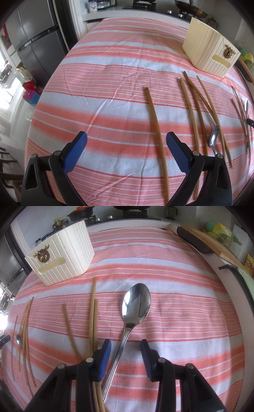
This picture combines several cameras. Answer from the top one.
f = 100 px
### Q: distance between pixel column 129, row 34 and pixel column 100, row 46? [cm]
11.8 cm

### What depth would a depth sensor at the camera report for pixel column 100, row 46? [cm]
22.5 cm

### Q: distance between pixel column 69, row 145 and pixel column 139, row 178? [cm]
9.3 cm

